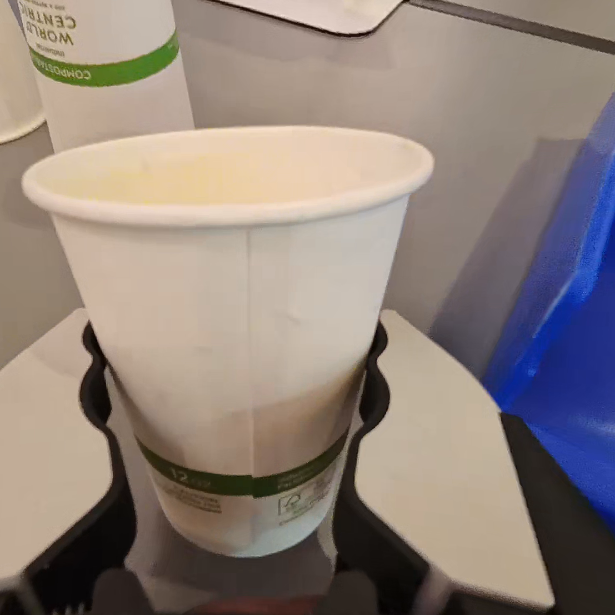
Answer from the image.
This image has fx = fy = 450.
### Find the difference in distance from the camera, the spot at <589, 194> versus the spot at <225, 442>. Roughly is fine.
5 centimeters

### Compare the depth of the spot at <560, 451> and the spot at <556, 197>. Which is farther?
The spot at <556, 197>

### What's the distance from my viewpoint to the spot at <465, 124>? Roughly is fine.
34 centimeters

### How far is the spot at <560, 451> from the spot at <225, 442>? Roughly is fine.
10 centimeters

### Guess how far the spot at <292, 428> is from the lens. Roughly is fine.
10 centimeters

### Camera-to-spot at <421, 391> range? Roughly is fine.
10 centimeters

